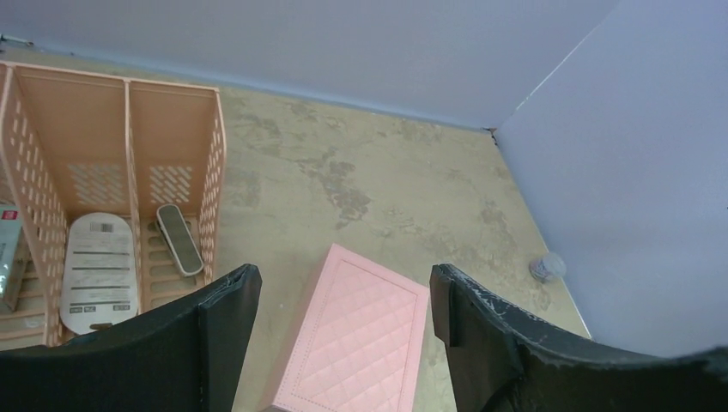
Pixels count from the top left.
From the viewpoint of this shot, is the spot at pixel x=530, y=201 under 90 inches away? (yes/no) yes
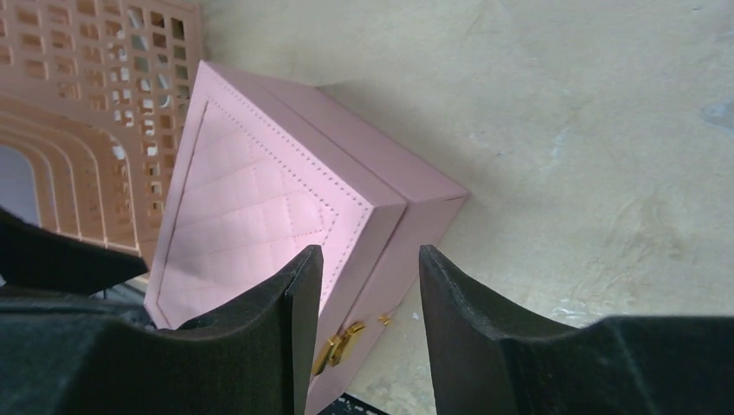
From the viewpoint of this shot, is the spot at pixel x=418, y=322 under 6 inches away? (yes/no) no
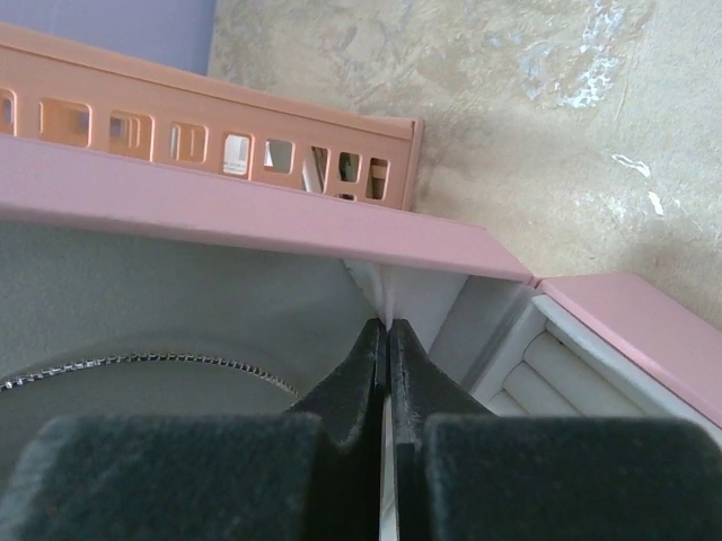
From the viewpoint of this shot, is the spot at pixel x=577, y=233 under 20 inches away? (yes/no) yes
